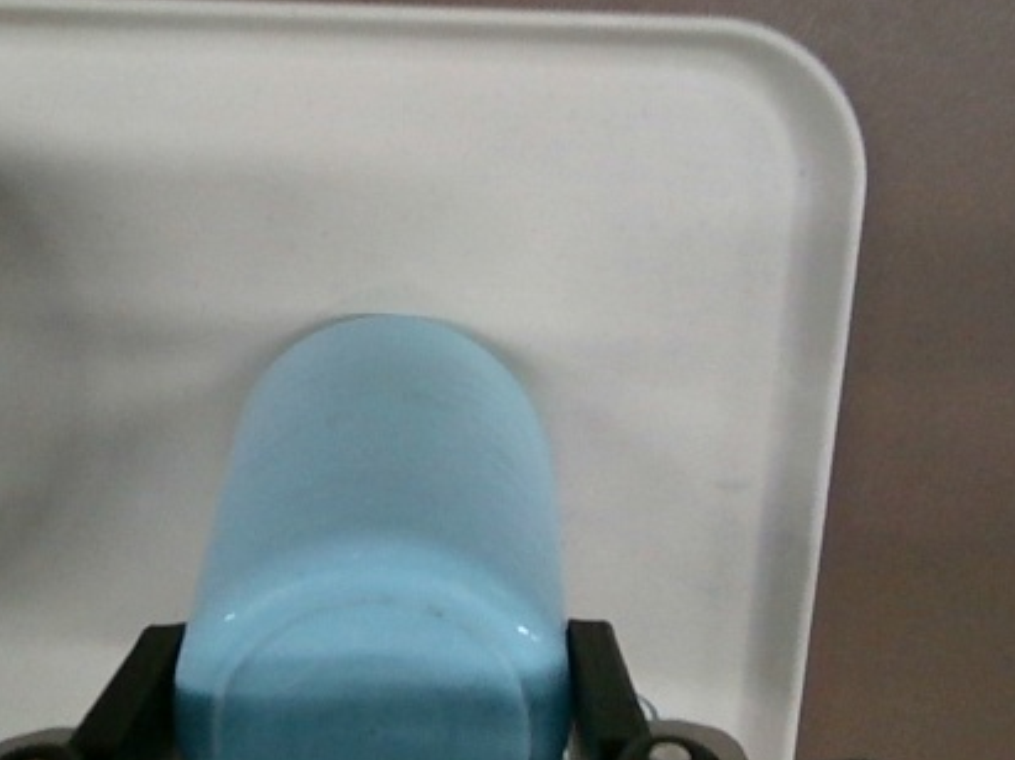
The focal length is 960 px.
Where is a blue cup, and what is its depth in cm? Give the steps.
Pixel: (374, 677)
Edges: (198, 598), (561, 598)
Span in the image = 561 - 198 = 363 px
True span: about 5.2 cm
Depth = focal length * true span / span in the image = 960 * 5.2 / 363 = 13.8 cm
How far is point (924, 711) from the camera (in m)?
0.24
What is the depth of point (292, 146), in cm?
20.0
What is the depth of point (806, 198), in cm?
20.7
